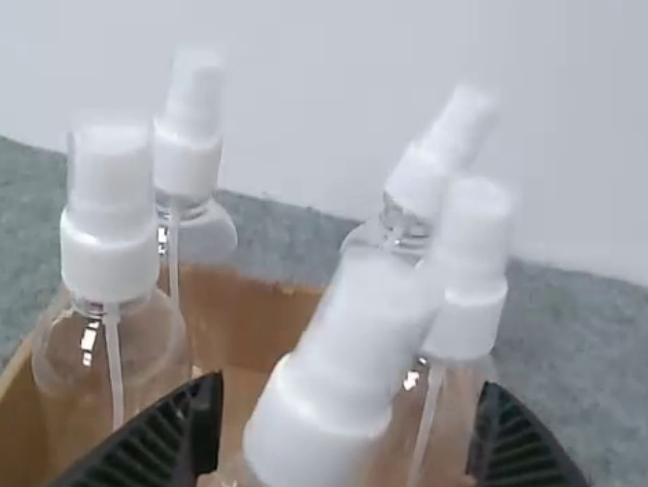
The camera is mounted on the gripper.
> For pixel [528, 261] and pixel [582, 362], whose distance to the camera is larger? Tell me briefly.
Pixel [528, 261], by depth.
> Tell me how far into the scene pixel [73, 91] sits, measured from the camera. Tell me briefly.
16.2 inches from the camera.
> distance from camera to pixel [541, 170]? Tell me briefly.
The camera is 15.0 inches from pixel [541, 170].
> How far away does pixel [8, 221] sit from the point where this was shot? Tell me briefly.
The camera is 14.6 inches from pixel [8, 221].
